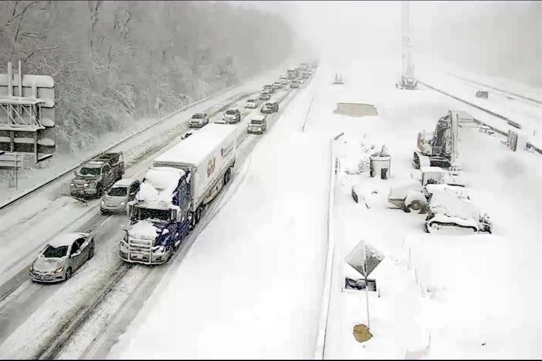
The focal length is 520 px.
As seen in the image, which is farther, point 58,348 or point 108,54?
point 108,54

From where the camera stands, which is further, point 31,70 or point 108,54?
point 108,54

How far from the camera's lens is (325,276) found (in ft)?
63.5

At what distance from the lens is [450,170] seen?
37.0 metres

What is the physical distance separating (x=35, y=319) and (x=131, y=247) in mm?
4648

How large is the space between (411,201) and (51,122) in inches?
744

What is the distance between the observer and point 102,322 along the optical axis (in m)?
17.3

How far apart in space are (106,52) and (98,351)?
52144 mm

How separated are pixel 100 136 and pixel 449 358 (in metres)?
35.8

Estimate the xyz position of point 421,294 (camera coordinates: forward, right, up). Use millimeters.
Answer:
(19969, 5726, -4351)

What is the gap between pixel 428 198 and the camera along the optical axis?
2966cm

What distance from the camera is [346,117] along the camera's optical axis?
186ft

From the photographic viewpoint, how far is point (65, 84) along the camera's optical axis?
41438 millimetres

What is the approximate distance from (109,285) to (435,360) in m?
12.0

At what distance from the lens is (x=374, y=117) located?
57406 millimetres

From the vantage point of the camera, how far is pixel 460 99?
6644 cm

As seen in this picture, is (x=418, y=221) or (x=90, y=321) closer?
(x=90, y=321)

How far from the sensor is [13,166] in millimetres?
23359

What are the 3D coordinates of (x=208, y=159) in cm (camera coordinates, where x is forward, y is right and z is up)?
(2612, -311, 103)

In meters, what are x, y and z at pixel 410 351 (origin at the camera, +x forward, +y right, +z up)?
(15.50, 4.13, -5.05)

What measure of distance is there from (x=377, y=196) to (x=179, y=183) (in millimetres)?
14482

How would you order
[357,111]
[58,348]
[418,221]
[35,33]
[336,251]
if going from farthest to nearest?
[357,111] → [35,33] → [418,221] → [336,251] → [58,348]

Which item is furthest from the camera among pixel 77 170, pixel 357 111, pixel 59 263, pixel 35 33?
pixel 357 111
